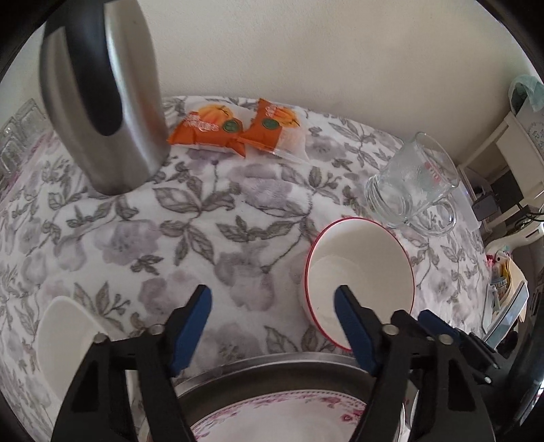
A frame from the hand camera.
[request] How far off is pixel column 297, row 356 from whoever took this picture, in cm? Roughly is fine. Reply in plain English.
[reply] Along the camera's viewing axis, pixel column 297, row 356 is 12 centimetres out.
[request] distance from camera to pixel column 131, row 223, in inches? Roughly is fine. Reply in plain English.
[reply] From the lens, pixel column 131, row 223 is about 7 inches away.
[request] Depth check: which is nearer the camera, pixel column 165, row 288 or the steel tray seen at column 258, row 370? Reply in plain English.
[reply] Of pixel column 165, row 288 and the steel tray seen at column 258, row 370, the shallower in depth is the steel tray seen at column 258, row 370.
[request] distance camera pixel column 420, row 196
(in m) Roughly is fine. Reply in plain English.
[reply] The range from the camera to pixel column 420, row 196 is 0.19 metres.
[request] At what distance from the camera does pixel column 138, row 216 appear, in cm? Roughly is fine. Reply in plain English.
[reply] Pixel column 138, row 216 has a depth from the camera of 19 centimetres.
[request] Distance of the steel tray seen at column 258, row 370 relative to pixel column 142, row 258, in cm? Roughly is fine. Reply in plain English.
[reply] The straight-line distance between pixel column 142, row 258 and the steel tray seen at column 258, row 370 is 15 centimetres.
